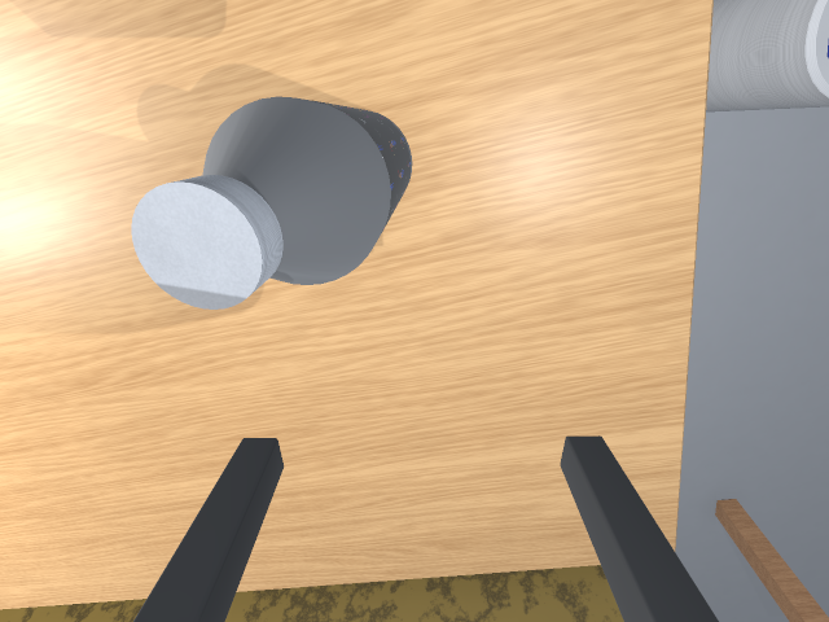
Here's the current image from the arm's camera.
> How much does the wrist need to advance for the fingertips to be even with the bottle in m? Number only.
0.042
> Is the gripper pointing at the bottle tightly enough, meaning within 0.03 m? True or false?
False.
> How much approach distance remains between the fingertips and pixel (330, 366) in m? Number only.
0.221
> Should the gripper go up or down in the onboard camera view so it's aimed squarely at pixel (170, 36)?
up
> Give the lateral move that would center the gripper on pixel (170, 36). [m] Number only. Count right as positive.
-0.162
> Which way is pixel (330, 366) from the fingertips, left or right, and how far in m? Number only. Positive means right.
-0.080
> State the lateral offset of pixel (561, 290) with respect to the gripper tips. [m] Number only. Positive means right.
+0.114
